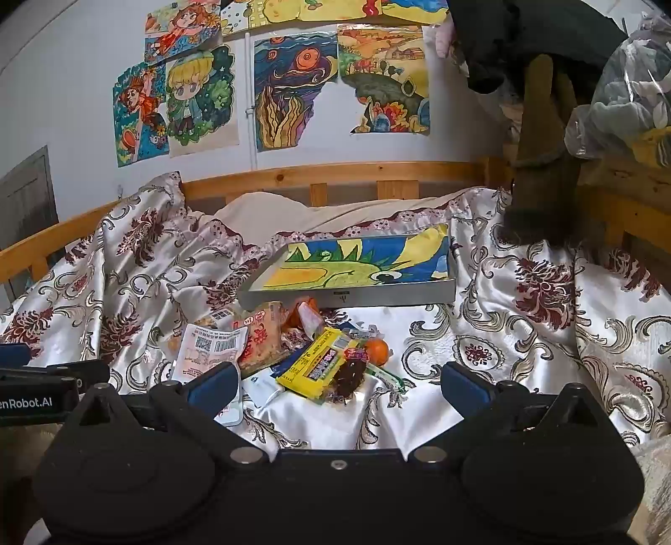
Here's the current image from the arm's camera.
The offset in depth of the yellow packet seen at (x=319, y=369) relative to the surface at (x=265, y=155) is -533 mm.
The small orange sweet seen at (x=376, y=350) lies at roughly 369 mm from the camera.
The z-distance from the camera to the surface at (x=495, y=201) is 613 mm.
